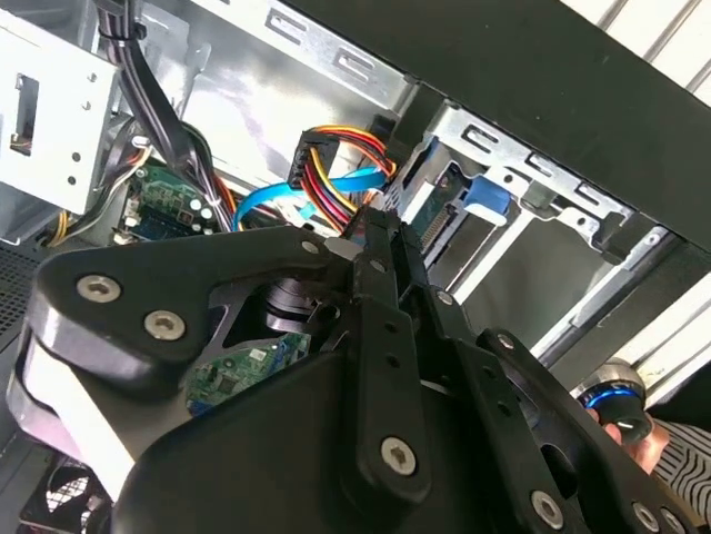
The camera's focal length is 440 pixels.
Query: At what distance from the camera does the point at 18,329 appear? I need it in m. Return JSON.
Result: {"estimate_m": 0.272}
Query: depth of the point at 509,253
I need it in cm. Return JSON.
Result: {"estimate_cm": 28.8}
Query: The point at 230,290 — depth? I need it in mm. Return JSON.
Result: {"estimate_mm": 90}
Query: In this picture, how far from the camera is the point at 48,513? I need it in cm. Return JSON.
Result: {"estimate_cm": 30.9}
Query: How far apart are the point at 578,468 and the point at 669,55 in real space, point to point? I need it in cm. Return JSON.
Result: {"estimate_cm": 31.0}
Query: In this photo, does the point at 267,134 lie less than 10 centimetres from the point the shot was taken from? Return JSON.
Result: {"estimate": false}
